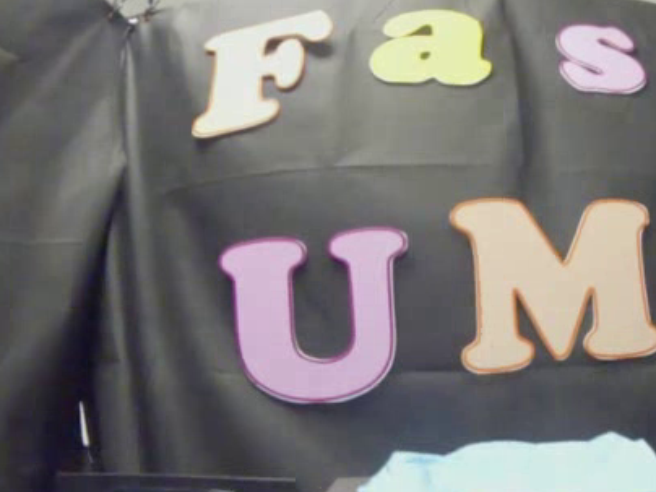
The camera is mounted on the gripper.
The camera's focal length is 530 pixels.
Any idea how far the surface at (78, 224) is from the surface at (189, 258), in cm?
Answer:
20.5 cm or so.
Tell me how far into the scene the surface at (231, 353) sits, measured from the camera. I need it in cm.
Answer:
It's roughly 79.7 cm from the lens.
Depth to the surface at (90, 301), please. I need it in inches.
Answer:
It's about 32.1 in away.
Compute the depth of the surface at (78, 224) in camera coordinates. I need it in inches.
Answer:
The depth is 31.8 in.
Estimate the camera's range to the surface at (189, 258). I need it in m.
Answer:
0.855 m or so.
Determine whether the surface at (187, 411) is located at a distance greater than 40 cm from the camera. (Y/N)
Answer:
Y
